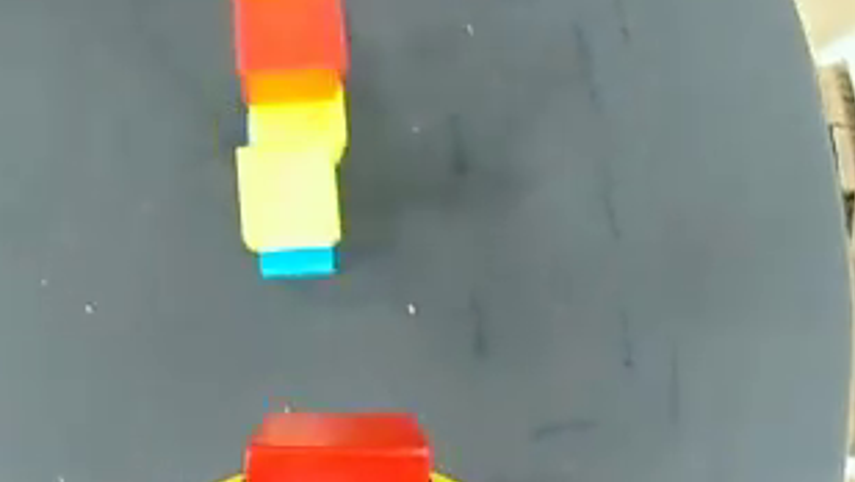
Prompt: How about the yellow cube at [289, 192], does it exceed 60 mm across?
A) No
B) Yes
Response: A

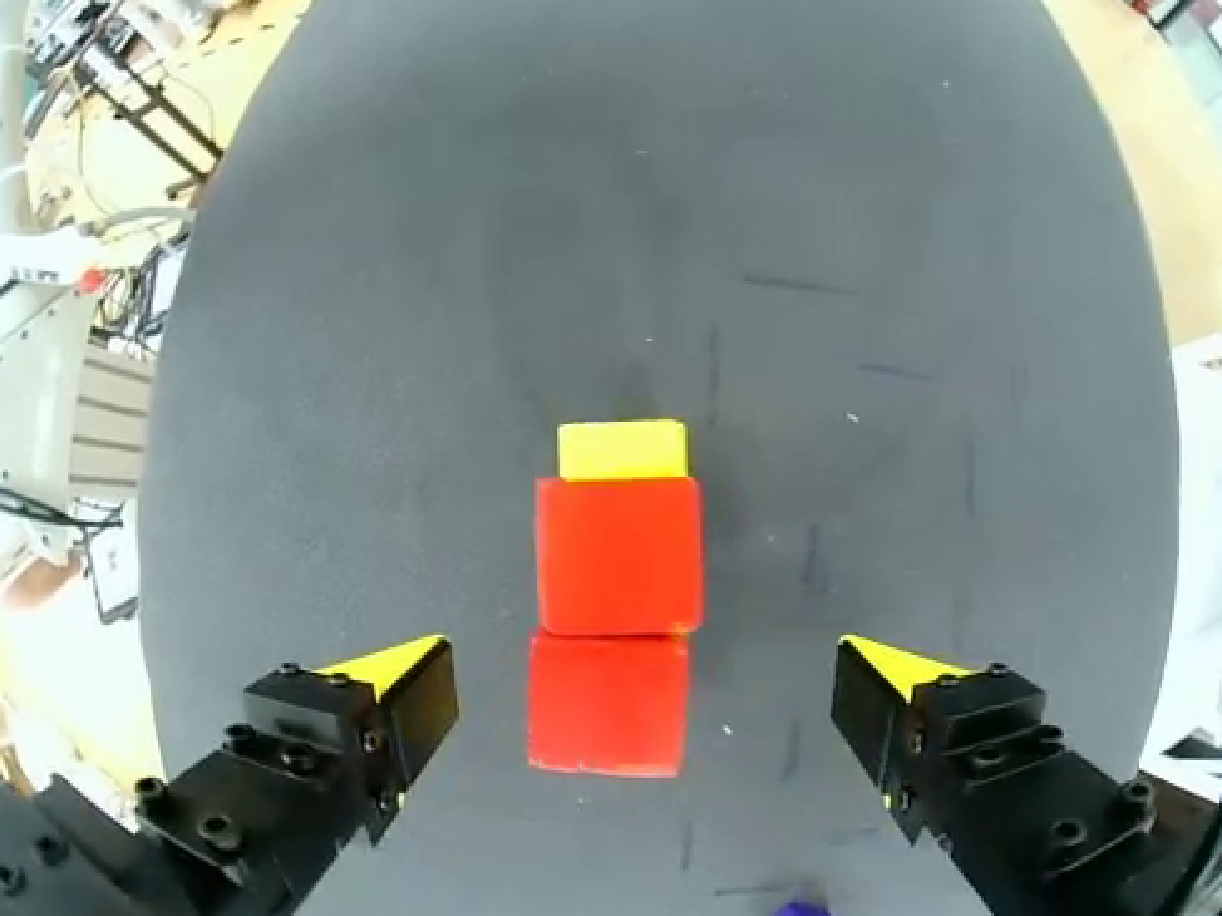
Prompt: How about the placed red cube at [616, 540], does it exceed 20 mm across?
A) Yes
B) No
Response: A

